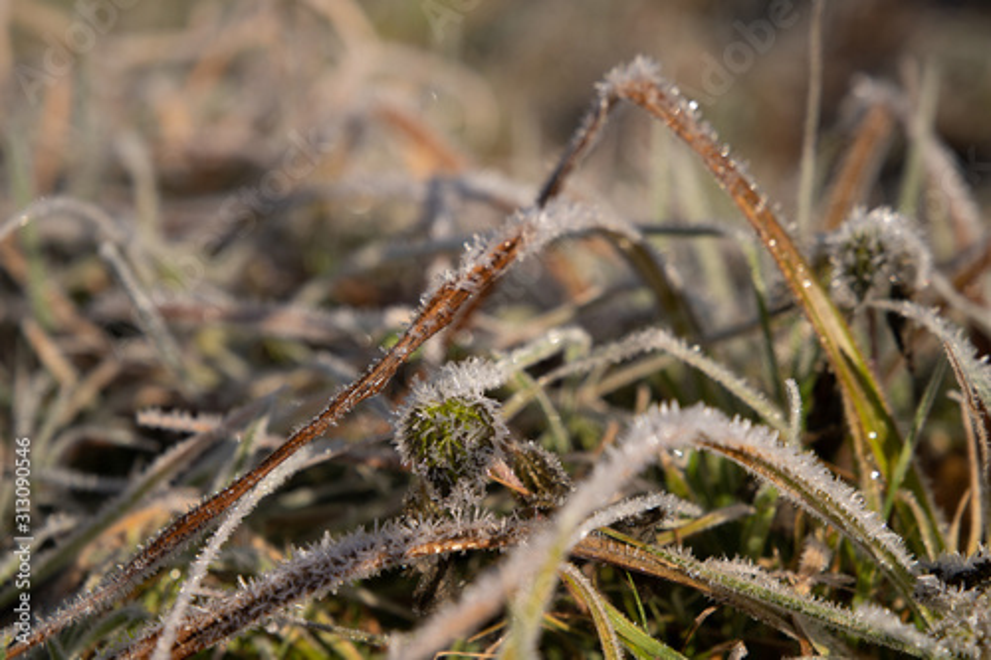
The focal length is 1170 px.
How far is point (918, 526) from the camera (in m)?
0.15
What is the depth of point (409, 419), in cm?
13.8
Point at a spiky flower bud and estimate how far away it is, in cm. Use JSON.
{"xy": [450, 444], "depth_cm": 13.6}
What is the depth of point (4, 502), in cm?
18.1
